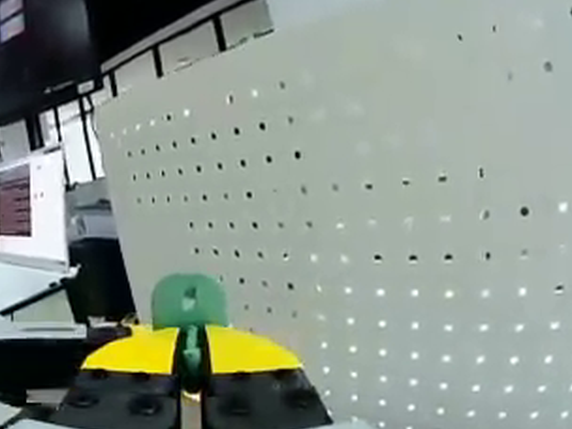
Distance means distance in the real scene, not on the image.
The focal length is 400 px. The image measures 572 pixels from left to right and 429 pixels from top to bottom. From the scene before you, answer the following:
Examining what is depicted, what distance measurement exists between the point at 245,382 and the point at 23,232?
32.58 inches

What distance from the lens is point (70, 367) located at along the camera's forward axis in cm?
16.4

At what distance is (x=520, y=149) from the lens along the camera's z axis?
202mm

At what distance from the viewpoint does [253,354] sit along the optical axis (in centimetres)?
9.6

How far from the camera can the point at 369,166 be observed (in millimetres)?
258

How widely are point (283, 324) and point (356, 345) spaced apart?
0.07m

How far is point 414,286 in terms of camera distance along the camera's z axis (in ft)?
0.86

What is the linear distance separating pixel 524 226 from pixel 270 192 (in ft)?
0.62

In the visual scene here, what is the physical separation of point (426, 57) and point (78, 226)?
3.07 metres

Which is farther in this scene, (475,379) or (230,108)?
(230,108)

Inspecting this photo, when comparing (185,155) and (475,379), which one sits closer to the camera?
(475,379)

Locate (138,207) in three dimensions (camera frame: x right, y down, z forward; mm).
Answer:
(-160, -5, 414)

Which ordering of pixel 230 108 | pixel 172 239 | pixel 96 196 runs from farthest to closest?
pixel 96 196 → pixel 172 239 → pixel 230 108

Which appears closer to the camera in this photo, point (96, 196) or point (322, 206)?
point (322, 206)

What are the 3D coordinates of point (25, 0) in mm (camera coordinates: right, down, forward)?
(-443, -367, 508)

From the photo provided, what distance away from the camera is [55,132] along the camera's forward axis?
492.7 centimetres

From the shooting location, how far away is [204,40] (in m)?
3.75

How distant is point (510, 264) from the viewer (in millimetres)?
222

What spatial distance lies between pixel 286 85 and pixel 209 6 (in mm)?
3920

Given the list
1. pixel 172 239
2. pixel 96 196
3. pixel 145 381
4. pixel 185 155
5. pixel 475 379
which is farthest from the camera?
pixel 96 196

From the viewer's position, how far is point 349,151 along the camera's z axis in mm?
263

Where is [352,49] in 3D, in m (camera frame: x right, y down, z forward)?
(0.047, -0.103, 0.239)

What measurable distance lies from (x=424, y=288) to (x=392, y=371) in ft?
0.25
